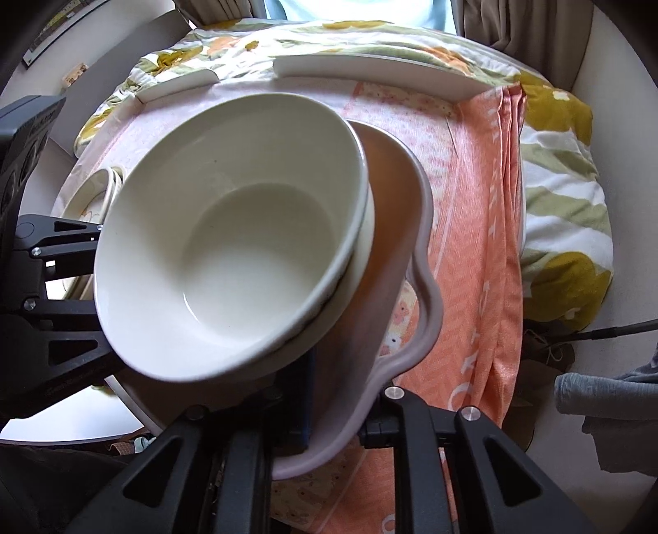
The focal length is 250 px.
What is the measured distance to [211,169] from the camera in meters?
0.116

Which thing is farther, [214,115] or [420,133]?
[420,133]

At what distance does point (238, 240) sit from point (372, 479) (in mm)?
157

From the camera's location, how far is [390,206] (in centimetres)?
10.2

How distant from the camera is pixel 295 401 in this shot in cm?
7.8

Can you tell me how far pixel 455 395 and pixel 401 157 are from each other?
130 mm

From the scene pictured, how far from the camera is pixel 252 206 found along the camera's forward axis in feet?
0.409

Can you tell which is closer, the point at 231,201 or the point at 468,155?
the point at 231,201

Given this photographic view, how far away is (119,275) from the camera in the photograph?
0.264 feet

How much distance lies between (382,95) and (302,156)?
0.177 meters

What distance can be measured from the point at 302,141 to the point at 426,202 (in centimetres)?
6.1

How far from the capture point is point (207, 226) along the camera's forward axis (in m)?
0.126

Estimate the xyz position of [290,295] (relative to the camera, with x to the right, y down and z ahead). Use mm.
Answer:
(-17, 6, 107)

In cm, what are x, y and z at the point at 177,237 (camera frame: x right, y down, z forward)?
(-8.3, -2.3, 11.9)

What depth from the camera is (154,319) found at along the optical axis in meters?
0.089

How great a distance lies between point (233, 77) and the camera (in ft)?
0.861

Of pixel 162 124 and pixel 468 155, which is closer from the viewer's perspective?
pixel 468 155

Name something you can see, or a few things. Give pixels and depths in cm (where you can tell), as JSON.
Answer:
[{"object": "flowered quilt", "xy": [568, 197]}, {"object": "orange cloth", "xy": [477, 230], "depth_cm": 15.2}]
